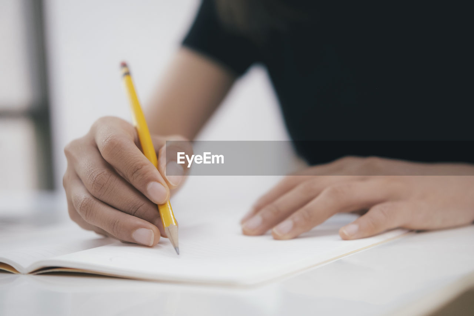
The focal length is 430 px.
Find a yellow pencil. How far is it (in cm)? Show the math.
Position in the image: (150, 155)
Opposite edges: (123, 62), (179, 253)
Size in the image = sqrt((179 - 123)^2 + (253 - 62)^2) = 199 px
Actual size ≈ 15.5 cm
Distance from the camera = focal length * actual size / size in the image = 430 * 15.5 / 199 = 33.5 cm
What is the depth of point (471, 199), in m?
0.36
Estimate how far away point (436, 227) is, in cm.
34.2
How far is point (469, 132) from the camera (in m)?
0.48
